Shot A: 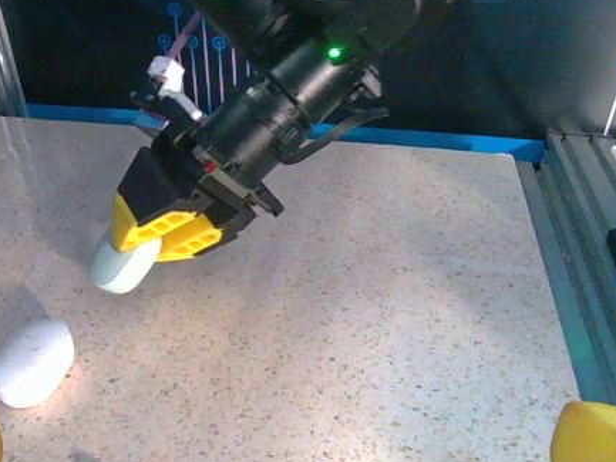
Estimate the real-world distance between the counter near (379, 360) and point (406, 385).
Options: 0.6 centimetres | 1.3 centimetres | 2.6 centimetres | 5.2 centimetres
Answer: 2.6 centimetres
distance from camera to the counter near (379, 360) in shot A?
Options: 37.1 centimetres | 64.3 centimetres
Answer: 37.1 centimetres
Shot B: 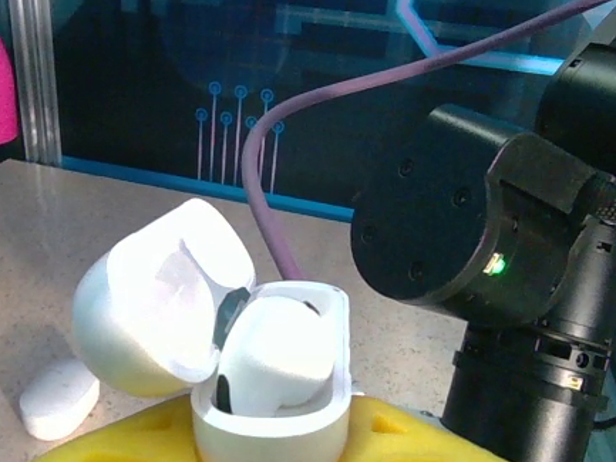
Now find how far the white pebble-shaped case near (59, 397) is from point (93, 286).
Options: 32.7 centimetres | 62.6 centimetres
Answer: 32.7 centimetres
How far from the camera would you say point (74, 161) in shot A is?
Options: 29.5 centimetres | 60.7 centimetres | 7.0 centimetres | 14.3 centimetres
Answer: 60.7 centimetres
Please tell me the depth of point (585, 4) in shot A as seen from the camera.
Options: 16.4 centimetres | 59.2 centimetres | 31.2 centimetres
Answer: 59.2 centimetres
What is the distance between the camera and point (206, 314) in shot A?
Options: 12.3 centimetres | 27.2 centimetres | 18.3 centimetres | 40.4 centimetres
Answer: 40.4 centimetres
